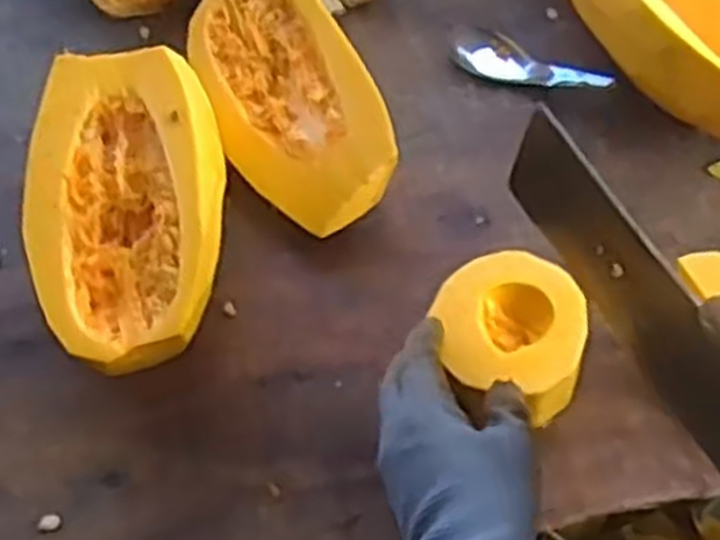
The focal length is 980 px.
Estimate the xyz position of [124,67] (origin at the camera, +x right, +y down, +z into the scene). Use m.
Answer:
(-0.144, -0.125, 0.603)

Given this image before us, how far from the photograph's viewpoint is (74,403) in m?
0.585

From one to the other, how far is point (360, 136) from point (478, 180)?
0.088m

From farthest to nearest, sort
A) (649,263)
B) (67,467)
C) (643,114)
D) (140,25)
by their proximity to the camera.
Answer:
(140,25) > (643,114) > (67,467) > (649,263)

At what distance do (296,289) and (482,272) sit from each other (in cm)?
12.1

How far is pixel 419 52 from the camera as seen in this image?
699 mm

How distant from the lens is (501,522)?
0.423 meters

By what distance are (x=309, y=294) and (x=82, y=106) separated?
0.181m

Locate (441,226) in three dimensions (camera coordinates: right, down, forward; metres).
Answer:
(0.052, -0.028, 0.613)

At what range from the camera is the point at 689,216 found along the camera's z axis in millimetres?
596

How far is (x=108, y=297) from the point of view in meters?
0.564

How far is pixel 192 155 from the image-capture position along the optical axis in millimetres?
575

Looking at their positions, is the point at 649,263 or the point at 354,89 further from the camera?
the point at 354,89

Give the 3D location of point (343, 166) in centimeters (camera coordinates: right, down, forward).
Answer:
(-1.0, -6.4, 59.7)

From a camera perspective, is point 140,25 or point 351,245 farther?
point 140,25

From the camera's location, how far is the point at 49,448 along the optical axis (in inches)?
22.61

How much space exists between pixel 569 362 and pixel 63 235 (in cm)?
29.7

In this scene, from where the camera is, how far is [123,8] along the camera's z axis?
28.50 inches

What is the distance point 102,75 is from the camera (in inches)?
23.89

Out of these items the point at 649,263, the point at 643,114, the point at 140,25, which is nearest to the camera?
the point at 649,263

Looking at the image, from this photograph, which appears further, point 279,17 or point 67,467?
point 279,17

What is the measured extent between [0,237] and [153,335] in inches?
7.24

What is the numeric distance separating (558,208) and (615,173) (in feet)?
0.538
